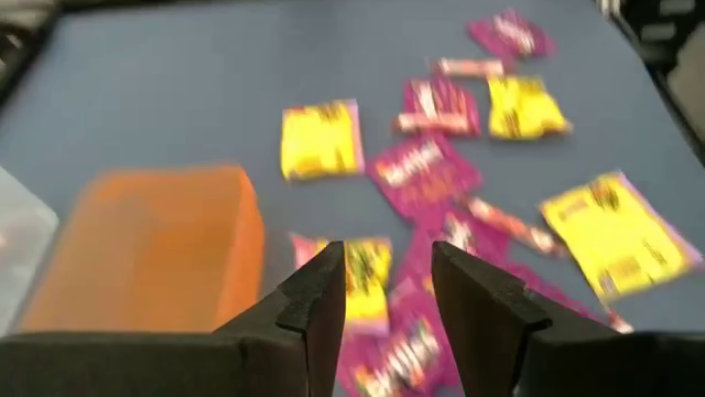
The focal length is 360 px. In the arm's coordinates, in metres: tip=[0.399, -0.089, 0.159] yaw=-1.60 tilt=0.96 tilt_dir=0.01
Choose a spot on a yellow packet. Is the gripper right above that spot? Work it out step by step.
Yellow packet: at (632, 253)
Going straight down, the gripper lands at: (385, 364)
Offset right in the picture ≈ 0.185 m
Offset up in the picture ≈ 0.070 m
Picture right, in the arm's axes = (cos(yaw), sin(yaw)) = (cos(-1.60), sin(-1.60)) = (-0.029, -1.000)
Picture up, in the arm's axes = (-sin(yaw), cos(yaw)) = (1.000, -0.029)
Move = offset right * picture right + offset up * picture up = 0.185 * (-0.029, -1.000) + 0.070 * (1.000, -0.029) = (0.065, -0.187) m
New position = tip + move = (0.399, -0.089) + (0.065, -0.187) = (0.464, -0.276) m
Distance to move = sqrt(0.065^2 + (-0.187)^2) = 0.198 m
Lined up (within 0.02 m)? 0.198 >= 0.02, so no
